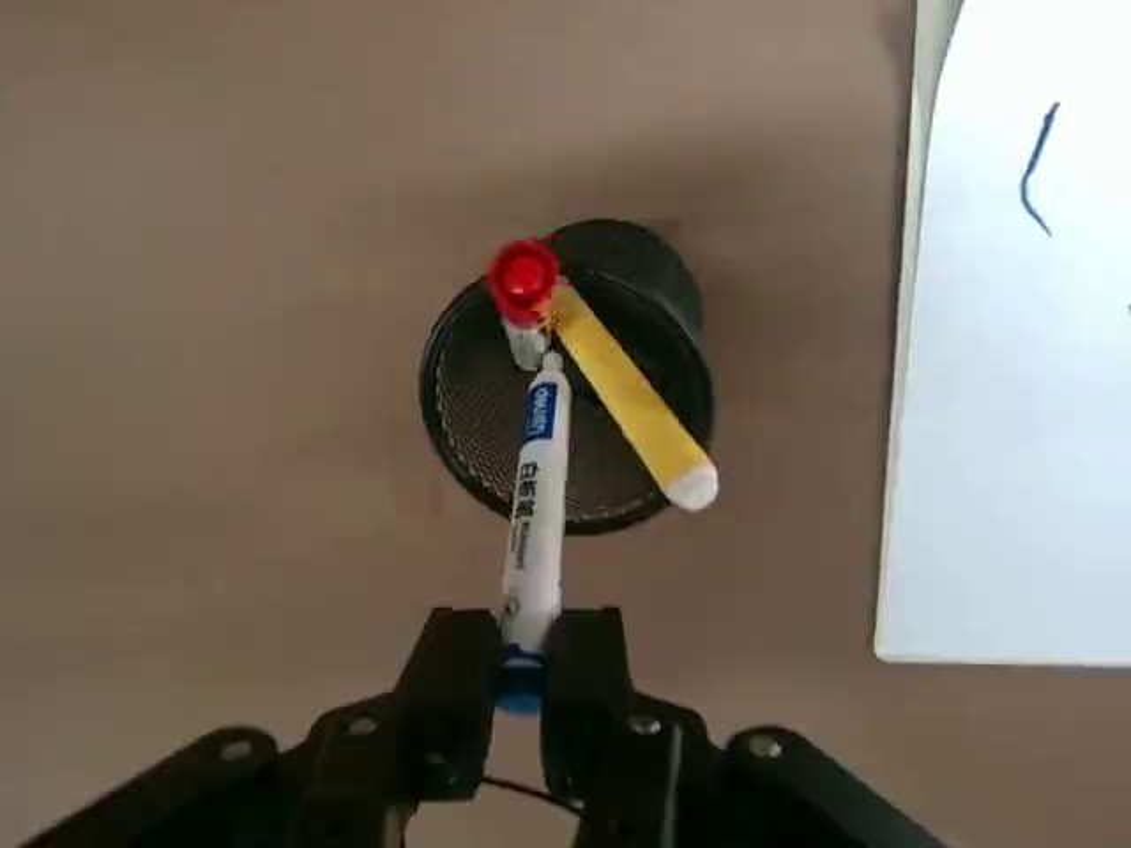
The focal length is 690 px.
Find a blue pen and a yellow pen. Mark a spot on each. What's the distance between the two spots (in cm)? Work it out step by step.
Blue pen: at (531, 502), depth ≈ 16.9 cm
Yellow pen: at (628, 407), depth ≈ 20.1 cm
Gap across the image ≈ 3.6 cm
Depth gap = 20.1 − 16.9 = 3.2 cm
Straight-line distance = √(gap across the image² + depth gap²) = √(3.6² + 3.2²) = 4.8 cm
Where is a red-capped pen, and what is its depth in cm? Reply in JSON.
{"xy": [523, 285], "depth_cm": 17.3}
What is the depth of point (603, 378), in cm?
20.9
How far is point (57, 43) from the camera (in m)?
0.27
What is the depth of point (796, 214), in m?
0.26
